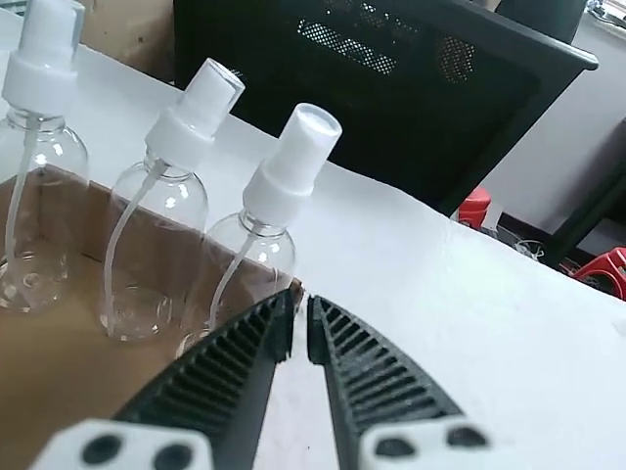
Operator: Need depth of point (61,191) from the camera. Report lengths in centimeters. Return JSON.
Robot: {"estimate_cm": 20.7}
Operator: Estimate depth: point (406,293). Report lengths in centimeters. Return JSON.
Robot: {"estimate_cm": 36.4}
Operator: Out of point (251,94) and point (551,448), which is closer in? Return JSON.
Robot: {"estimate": "point (551,448)"}
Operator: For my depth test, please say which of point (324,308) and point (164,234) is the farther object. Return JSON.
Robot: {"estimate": "point (164,234)"}
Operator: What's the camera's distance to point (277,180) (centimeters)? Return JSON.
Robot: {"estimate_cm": 16.5}
